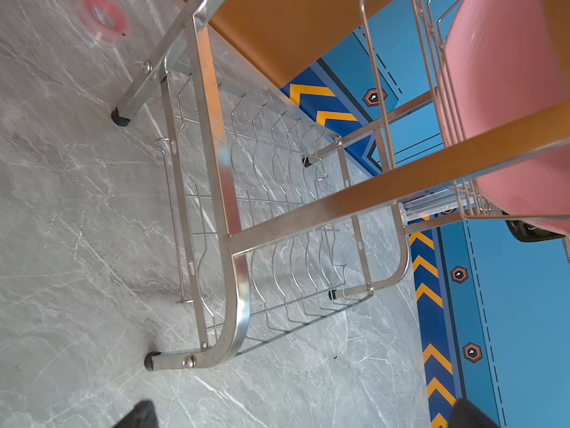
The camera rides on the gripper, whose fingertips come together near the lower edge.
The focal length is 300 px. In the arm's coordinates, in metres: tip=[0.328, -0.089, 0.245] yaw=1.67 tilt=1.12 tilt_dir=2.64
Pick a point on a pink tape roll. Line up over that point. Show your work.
Pink tape roll: at (100, 13)
Going straight down, the gripper lands at: (72, 392)
Error right in the picture ≈ -0.058 m (measured parallel to the ground, though from here the point appears right of the landing spot)
Error up in the picture ≈ 0.325 m
Picture right, in the arm's axes = (cos(yaw), sin(yaw)) = (cos(1.67), sin(1.67)) = (-0.099, 0.995)
Picture up, in the arm's axes = (-sin(yaw), cos(yaw)) = (-0.995, -0.099)
Move = error right × picture right + error up × picture up = -0.058 × (-0.099, 0.995) + 0.325 × (-0.995, -0.099) = (-0.318, -0.090) m
Target = tip + move = (0.328, -0.089) + (-0.318, -0.090) = (0.010, -0.179) m
Length of the move = √((-0.318)² + (-0.090)²) = 0.330 m
Already lined up (within 0.02 m)? 0.330 ≥ 0.02, so no
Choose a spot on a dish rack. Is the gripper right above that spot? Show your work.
Dish rack: at (270, 222)
Going straight down, the gripper lands at: (72, 392)
Error right in the picture ≈ 0.022 m
Error up in the picture ≈ 0.085 m
Picture right, in the arm's axes = (cos(yaw), sin(yaw)) = (cos(1.67), sin(1.67)) = (-0.099, 0.995)
Picture up, in the arm's axes = (-sin(yaw), cos(yaw)) = (-0.995, -0.099)
Move = error right × picture right + error up × picture up = 0.022 × (-0.099, 0.995) + 0.085 × (-0.995, -0.099) = (-0.087, 0.013) m
Target = tip + move = (0.328, -0.089) + (-0.087, 0.013) = (0.241, -0.076) m
Length of the move = √((-0.087)² + 0.013²) = 0.088 m
Lined up (within 0.02 m)? 0.088 ≥ 0.02, so no
